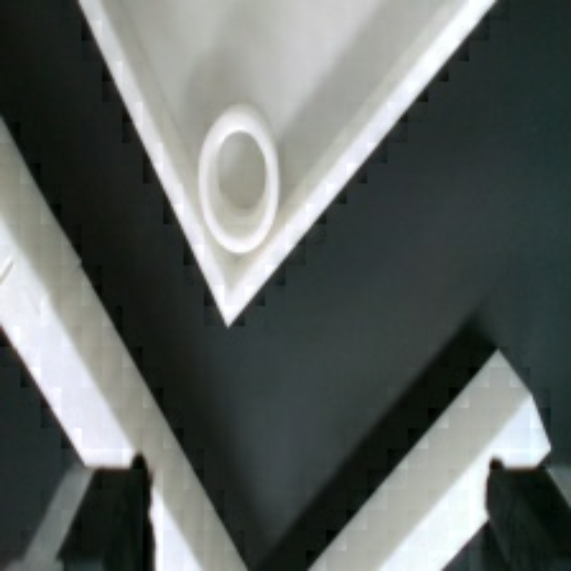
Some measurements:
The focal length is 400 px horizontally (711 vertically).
| the spot at (409, 172) camera depth | 7.6 inches |
| the spot at (274, 291) camera depth | 7.9 inches |
| the spot at (200, 115) camera depth | 7.3 inches |
| the spot at (205, 141) camera depth | 7.4 inches |
| the spot at (187, 90) camera depth | 7.2 inches |
| the spot at (212, 505) camera depth | 8.7 inches |
| range to the spot at (378, 263) | 7.9 inches |
